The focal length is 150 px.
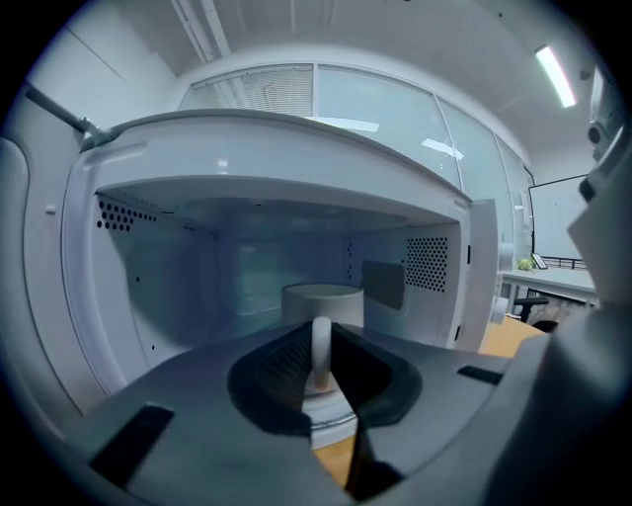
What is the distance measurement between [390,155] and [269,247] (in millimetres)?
298

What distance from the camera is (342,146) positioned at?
0.068 metres

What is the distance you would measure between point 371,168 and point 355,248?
10.29 inches

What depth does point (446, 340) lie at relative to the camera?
0.129 meters

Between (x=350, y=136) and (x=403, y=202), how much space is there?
52 mm

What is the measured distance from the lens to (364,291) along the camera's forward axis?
0.294 m

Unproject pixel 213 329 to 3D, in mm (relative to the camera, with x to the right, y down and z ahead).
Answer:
(-180, 133, 210)

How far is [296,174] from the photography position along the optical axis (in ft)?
0.201

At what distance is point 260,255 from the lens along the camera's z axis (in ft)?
1.051

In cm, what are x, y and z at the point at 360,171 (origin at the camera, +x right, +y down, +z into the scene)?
(2.3, -4.3, 7.2)

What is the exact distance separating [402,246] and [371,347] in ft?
0.586

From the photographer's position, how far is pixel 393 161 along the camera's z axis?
0.080 m

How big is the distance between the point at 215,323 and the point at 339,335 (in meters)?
0.253

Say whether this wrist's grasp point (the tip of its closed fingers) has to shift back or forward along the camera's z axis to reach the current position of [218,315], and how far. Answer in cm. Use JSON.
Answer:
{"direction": "forward", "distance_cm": 13.4}

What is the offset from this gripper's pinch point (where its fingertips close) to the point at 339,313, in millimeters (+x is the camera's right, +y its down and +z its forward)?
(9, -3, 7)

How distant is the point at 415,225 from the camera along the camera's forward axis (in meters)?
0.175

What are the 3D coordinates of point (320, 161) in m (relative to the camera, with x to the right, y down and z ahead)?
(0.001, -0.043, 0.064)

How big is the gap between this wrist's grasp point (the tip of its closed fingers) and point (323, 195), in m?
0.091

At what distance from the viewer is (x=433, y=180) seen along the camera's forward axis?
96 mm

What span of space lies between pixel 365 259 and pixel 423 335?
0.555 ft

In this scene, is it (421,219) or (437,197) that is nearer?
(437,197)

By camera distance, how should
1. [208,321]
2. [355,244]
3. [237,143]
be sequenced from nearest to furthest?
[237,143]
[208,321]
[355,244]

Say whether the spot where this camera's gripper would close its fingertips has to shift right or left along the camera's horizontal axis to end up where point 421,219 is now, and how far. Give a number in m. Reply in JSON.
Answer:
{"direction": "right", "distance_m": 0.097}

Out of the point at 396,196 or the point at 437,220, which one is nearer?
the point at 396,196

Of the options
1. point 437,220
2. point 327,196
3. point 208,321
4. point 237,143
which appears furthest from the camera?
point 208,321

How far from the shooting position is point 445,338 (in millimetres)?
130
